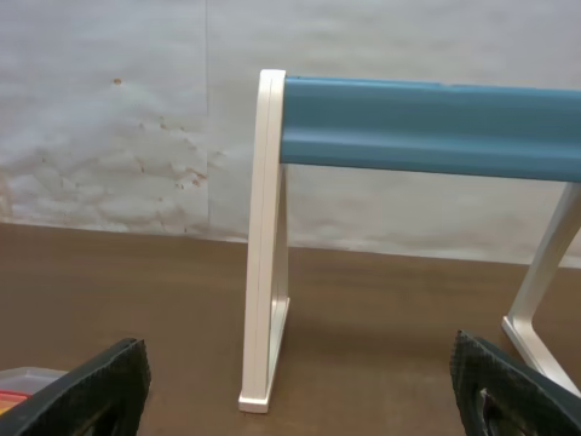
In the actual world, the surface at [489, 280] is how far from the pale wall at [63, 109], in centimeters? Number only.
71.8
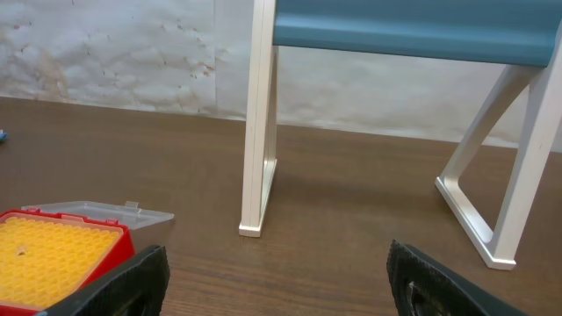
In the actual world, the tip box at [57, 254] is how far from the surface at [357, 31], in centimeters? Number only.
33.1
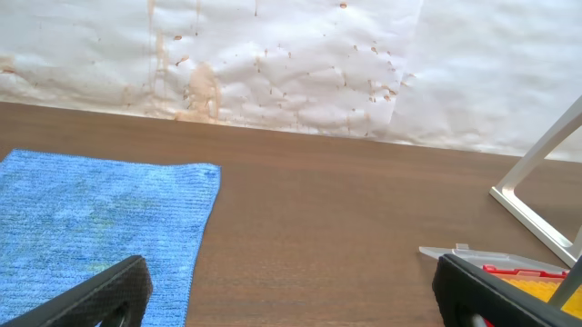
In the actual world, the wall at [317, 63] is how far from the surface at [23, 135], in centimeters? Number only.
52.1
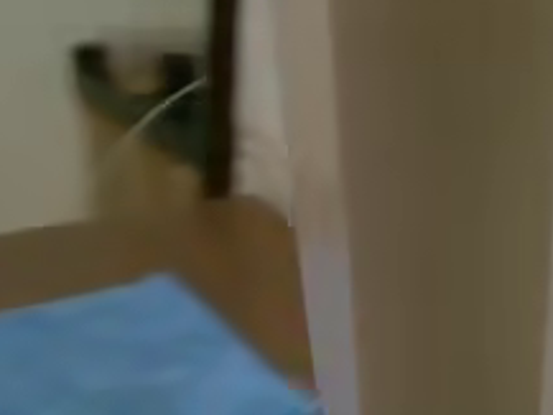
In the actual world, the surface at [3, 24] is how far from the pipette at [439, 197], in centimeters? Number only.
165.5
